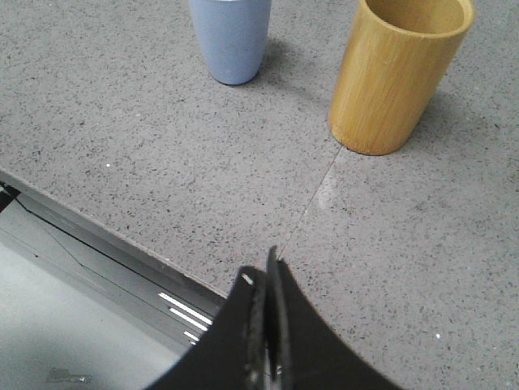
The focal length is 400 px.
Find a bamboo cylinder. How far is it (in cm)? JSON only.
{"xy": [404, 42], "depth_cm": 27.1}
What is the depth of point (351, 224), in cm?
33.6
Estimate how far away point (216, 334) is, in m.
0.078
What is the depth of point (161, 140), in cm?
38.0
